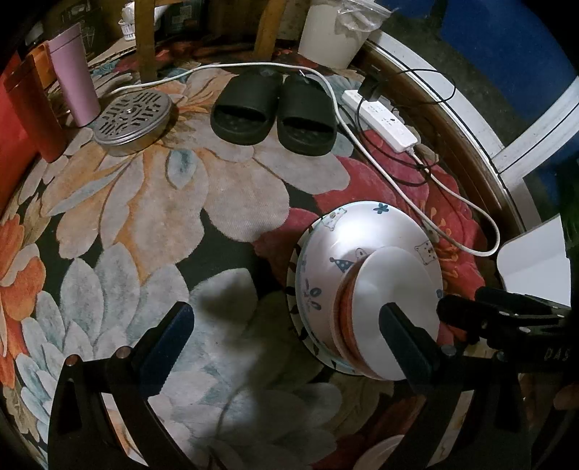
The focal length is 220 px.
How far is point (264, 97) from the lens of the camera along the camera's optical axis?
0.928ft

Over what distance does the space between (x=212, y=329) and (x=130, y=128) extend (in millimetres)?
290

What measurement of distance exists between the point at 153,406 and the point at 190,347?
91 mm

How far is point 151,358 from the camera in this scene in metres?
0.066

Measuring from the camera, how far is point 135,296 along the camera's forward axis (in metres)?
0.197

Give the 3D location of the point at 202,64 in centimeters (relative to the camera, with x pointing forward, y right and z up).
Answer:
(36.7, -20.1, 41.2)

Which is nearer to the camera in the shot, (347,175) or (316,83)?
(347,175)

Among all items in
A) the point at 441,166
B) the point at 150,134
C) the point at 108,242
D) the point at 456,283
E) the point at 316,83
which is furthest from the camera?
the point at 441,166

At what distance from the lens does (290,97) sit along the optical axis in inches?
11.77

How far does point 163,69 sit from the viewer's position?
33.7 cm

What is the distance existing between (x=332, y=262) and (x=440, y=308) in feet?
0.444

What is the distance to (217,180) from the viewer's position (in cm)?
26.9

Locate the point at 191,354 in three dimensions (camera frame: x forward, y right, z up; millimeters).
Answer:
(193, -100, -117)

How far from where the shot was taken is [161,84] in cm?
31.8

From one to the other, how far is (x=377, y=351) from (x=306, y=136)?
29.6cm

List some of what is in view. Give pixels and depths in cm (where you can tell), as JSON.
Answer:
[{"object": "pink cup", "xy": [74, 72]}, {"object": "small plain white bowl", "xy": [394, 300]}, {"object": "white power strip", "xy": [380, 119], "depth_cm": 37.7}, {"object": "white bucket", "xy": [333, 32]}, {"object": "perforated metal lid", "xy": [132, 115], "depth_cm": 23.4}, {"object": "orange band", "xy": [347, 318]}]

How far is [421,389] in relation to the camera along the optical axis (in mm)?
58

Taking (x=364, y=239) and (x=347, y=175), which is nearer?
(x=364, y=239)
